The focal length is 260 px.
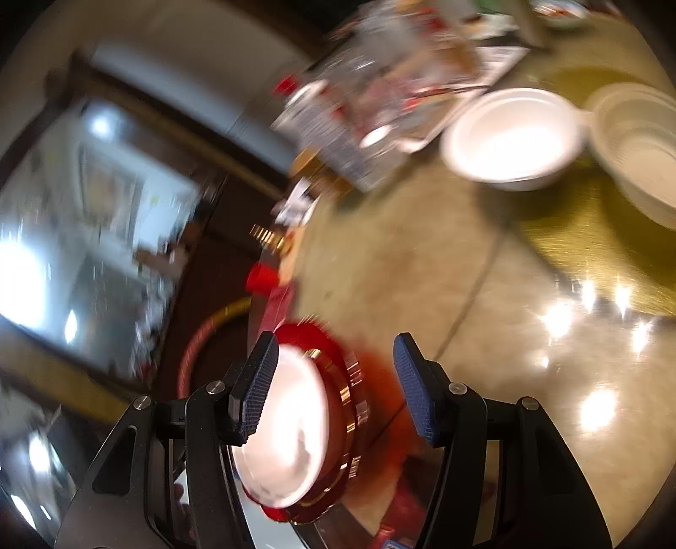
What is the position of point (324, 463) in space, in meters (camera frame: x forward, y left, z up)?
(0.141, 0.007, -0.125)

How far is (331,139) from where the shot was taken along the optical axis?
0.925ft

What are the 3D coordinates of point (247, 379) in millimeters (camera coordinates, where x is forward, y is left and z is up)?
(83, 31, -36)

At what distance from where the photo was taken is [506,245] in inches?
7.76

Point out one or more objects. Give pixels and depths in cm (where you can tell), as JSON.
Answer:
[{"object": "white plate", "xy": [287, 430]}, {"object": "white bowl", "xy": [513, 135], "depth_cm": 18.2}]

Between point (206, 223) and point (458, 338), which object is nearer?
point (458, 338)

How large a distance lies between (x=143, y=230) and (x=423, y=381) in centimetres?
138.1

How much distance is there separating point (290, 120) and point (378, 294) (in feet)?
0.747

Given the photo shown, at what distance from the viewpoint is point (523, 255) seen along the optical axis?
0.182m

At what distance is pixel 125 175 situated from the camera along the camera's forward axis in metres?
1.012

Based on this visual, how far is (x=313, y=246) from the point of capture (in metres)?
0.434

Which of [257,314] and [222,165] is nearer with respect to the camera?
[257,314]

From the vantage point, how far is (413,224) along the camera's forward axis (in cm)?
29.3

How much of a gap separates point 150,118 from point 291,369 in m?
1.643

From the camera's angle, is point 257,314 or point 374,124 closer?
point 374,124

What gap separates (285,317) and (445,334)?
0.245m

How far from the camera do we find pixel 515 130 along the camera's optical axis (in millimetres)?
178

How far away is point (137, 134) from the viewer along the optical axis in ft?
3.253
